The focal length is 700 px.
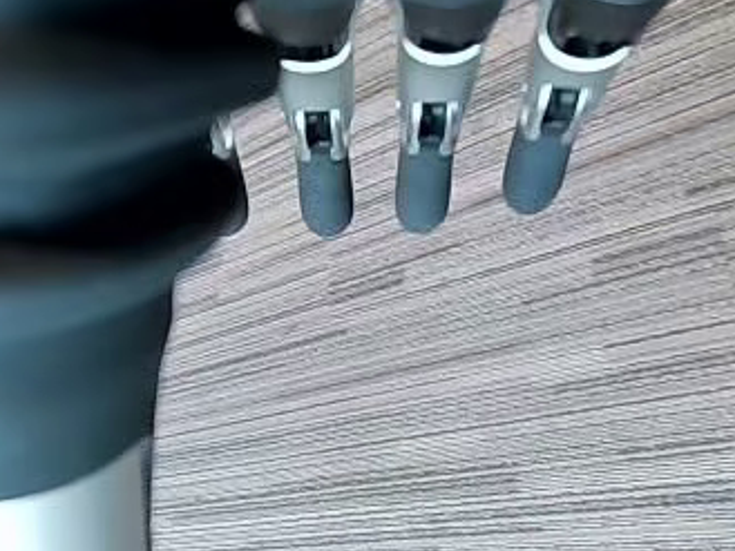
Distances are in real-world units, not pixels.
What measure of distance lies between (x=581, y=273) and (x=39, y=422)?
726mm

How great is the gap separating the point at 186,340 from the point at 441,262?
41.5 cm

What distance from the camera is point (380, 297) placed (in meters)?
0.861

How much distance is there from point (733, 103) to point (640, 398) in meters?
0.288

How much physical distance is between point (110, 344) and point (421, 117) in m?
0.099

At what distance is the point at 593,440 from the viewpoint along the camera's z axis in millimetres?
676

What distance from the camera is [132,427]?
0.064 m

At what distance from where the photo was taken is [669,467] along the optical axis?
2.089 ft

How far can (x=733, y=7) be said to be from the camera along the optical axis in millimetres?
760

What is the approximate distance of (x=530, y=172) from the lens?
174 mm

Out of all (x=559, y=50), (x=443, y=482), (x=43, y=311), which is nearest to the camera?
(x=43, y=311)

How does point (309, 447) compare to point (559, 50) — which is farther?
point (309, 447)

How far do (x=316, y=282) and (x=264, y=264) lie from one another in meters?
0.105

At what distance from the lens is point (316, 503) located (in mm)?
804

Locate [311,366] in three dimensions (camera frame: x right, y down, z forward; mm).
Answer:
(-70, 117, 879)

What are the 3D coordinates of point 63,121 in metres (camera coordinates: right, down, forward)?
(-0.019, -0.010, 0.044)

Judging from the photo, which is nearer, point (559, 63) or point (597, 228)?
point (559, 63)

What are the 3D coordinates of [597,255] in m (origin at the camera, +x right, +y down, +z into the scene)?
(0.225, -0.016, 0.738)

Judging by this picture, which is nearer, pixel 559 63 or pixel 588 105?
pixel 559 63

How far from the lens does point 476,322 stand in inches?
30.83

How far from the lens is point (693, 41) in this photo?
30.27 inches

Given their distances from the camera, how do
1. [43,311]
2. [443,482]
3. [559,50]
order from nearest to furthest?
1. [43,311]
2. [559,50]
3. [443,482]

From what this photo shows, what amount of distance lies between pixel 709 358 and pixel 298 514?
46.1cm
